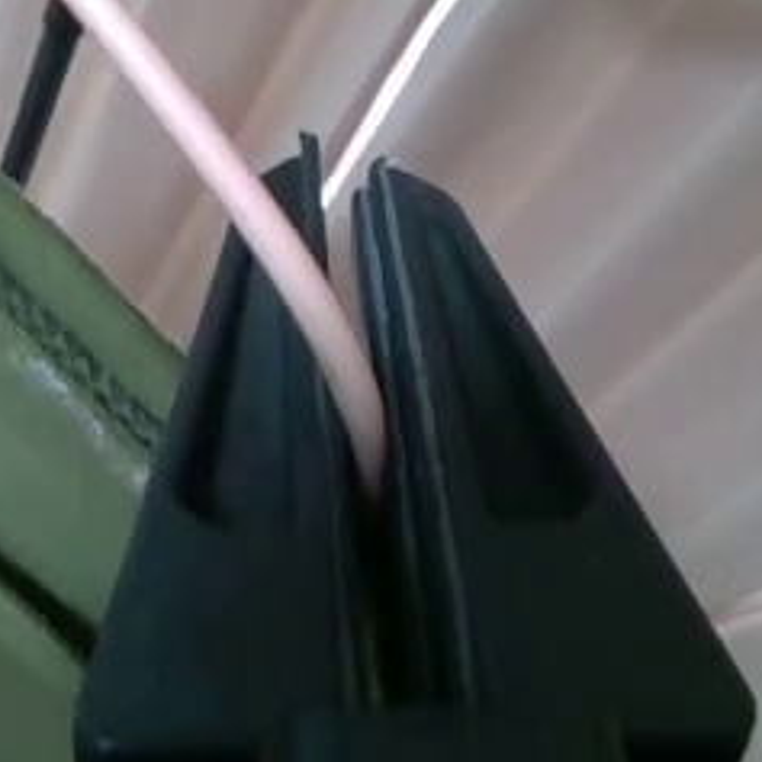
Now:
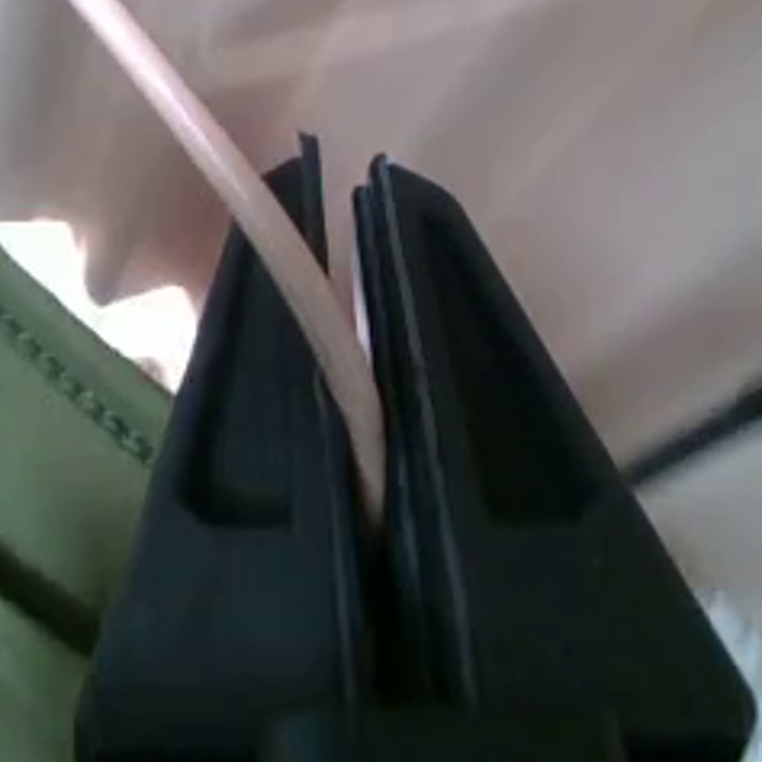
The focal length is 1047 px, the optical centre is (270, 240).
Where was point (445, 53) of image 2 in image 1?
[702, 473]
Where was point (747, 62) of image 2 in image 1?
out of view
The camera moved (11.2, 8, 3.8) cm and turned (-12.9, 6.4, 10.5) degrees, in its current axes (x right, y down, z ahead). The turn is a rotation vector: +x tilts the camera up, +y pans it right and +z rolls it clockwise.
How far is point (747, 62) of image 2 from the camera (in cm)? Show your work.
Same point in image 1: out of view, so can't triangulate
Depth by eye ≈ 67.6 cm
